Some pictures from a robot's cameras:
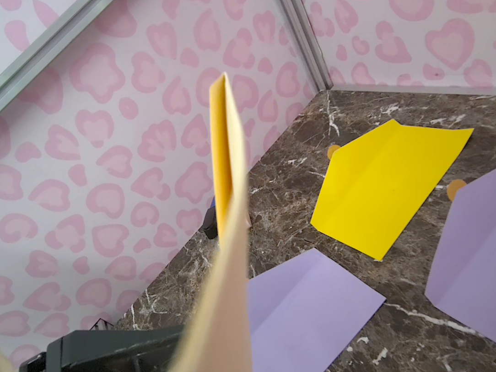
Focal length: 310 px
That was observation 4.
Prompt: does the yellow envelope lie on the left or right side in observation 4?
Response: right

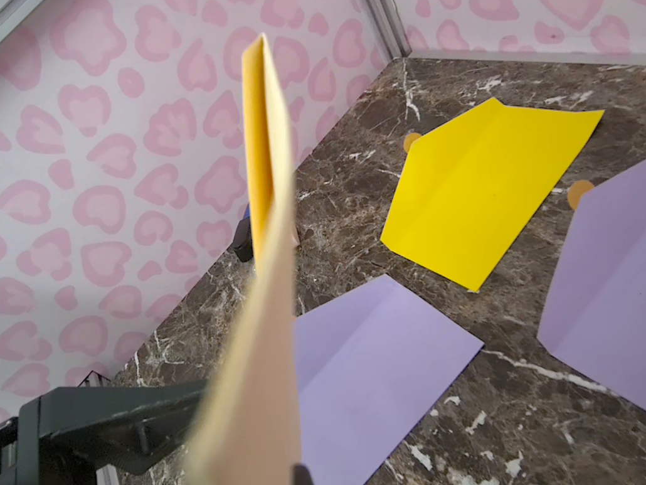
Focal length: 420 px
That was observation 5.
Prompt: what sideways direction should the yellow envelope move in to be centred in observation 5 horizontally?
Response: left

